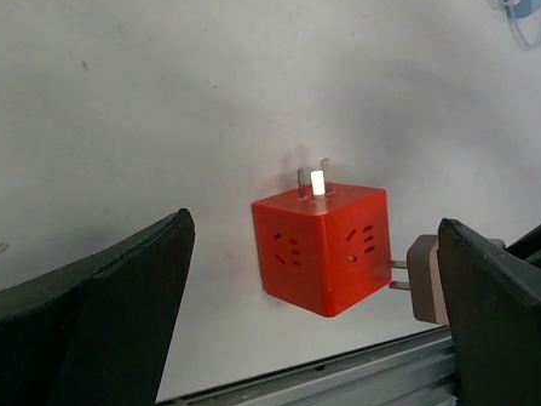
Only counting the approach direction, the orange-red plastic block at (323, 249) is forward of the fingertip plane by 4 centimeters.
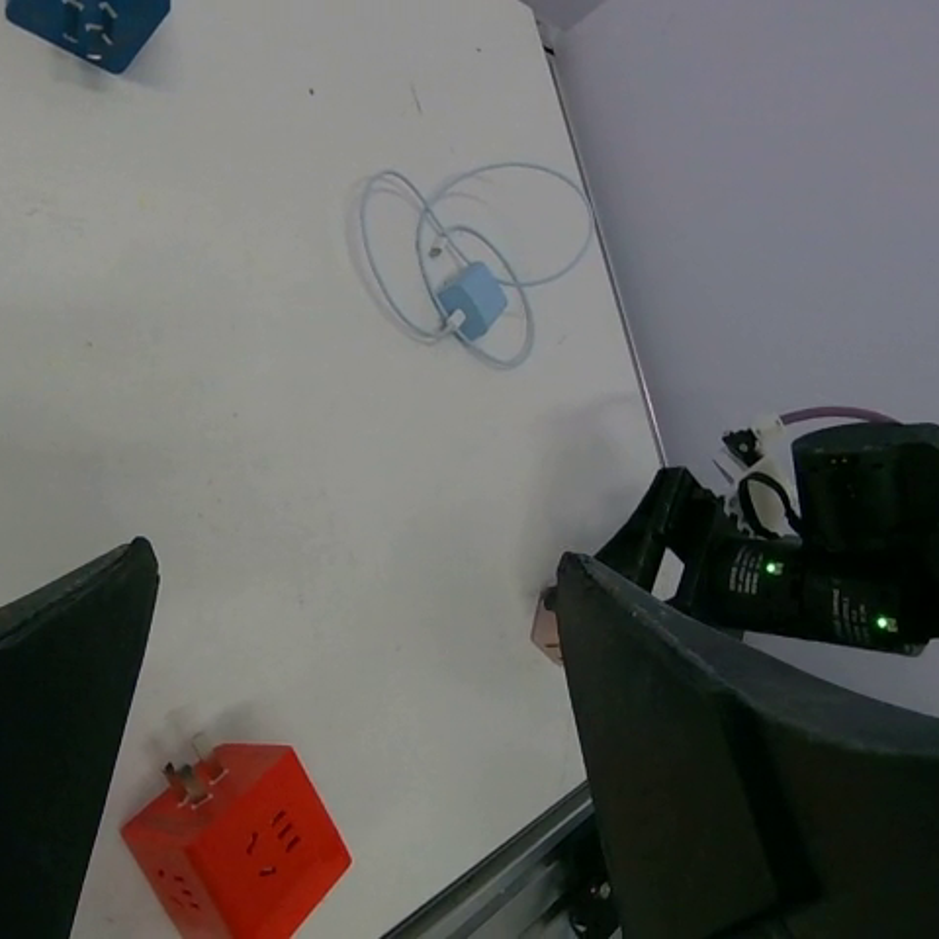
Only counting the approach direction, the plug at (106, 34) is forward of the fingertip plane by 32 centimeters.
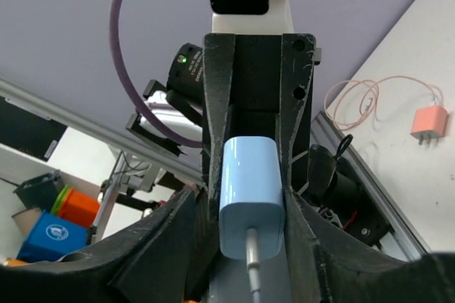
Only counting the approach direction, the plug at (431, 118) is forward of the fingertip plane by 27 centimeters.
